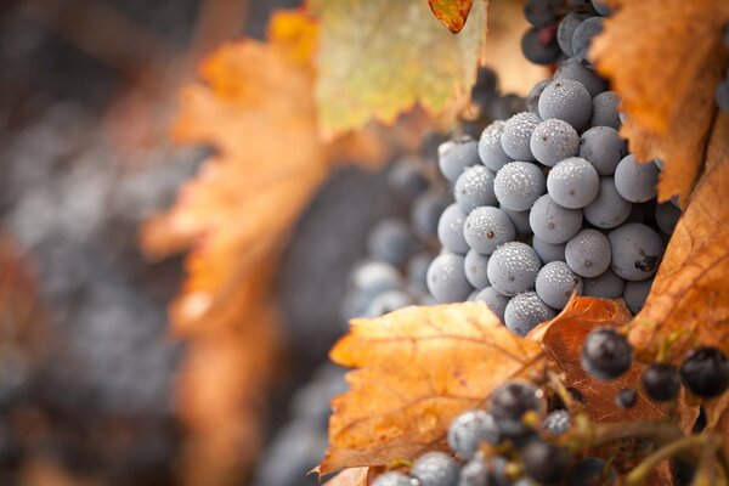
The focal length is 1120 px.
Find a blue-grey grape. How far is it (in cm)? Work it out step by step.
Location: (636, 252)
Endpoints: (628, 222), (642, 280)
Size in the image = sqrt((642 - 628)^2 + (280 - 222)^2) = 60 px
Actual size ≈ 1.5 cm
Depth = focal length * actual size / size in the image = 1120 * 1.5 / 60 = 28.0 cm
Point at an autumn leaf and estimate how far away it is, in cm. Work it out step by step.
Location: (418, 380)
Endpoints: (321, 465), (501, 325)
Size in the image = sqrt((501 - 321)^2 + (465 - 325)^2) = 228 px
Actual size ≈ 5.6 cm
Depth = focal length * actual size / size in the image = 1120 * 5.6 / 228 = 27.5 cm
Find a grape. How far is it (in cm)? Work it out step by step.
Location: (513, 269)
Endpoints: (497, 290), (529, 246)
Size in the image = sqrt((529 - 497)^2 + (290 - 246)^2) = 54 px
Actual size ≈ 1.4 cm
Depth = focal length * actual size / size in the image = 1120 * 1.4 / 54 = 29.0 cm
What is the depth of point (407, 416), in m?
0.275
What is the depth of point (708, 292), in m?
0.268
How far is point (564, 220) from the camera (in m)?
0.280
